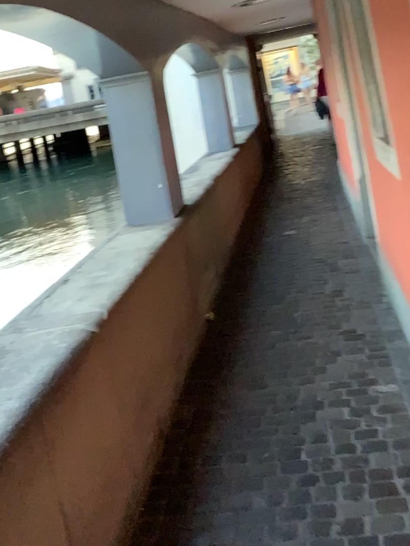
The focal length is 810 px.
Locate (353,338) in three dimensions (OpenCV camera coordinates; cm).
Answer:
(73, 32, 408)

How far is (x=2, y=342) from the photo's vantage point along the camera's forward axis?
2638 millimetres

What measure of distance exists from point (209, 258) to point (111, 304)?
6.61 ft

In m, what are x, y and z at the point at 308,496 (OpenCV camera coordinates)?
(0.33, 0.72, 2.72)

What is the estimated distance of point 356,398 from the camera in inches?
133

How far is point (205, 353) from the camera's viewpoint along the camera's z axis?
166 inches

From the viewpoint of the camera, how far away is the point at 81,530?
2.28 meters

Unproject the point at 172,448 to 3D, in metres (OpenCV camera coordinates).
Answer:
(-0.13, 0.68, 3.23)

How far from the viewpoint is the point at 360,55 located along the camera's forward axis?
14.0 ft

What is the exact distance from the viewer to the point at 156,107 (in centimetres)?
456

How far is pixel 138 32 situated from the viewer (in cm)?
407

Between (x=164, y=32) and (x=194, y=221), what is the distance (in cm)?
115

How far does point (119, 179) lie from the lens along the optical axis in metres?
4.63

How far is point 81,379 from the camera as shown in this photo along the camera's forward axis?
2446mm
